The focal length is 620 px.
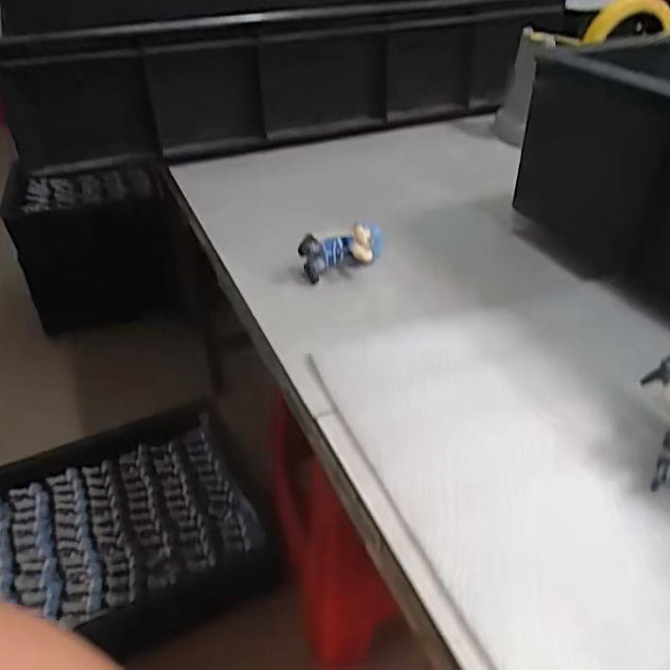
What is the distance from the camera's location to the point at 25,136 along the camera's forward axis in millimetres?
541

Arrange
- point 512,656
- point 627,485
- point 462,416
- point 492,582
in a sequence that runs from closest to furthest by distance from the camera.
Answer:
point 512,656 < point 492,582 < point 627,485 < point 462,416

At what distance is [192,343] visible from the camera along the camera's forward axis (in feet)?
5.350

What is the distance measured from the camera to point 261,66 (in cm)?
59.7

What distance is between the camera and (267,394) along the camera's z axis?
1.473 metres

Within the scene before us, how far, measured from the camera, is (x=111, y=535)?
1.059 m

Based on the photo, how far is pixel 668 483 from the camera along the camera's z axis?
27.1cm

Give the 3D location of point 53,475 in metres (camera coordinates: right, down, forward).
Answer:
(-0.527, 0.262, 1.156)

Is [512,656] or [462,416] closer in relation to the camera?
[512,656]

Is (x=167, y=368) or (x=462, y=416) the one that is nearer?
(x=462, y=416)

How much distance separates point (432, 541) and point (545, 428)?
3.44 inches

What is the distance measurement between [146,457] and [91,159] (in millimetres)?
761

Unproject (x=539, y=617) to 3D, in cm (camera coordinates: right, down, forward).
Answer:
(7.5, 10.4, 22.8)

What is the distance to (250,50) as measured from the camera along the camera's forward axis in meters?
0.567

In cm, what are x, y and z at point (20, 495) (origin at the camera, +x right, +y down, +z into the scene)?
(-56.8, 29.0, 111.5)

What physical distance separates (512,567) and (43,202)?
1.665 meters

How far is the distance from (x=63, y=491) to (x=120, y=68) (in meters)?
0.852

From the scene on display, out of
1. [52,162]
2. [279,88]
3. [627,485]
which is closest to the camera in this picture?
[627,485]

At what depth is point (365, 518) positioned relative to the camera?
0.920 ft

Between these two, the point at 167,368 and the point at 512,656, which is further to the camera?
the point at 167,368

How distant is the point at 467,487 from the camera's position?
0.279 meters

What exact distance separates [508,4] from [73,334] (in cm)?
149.6

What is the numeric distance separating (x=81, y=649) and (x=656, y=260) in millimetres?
370
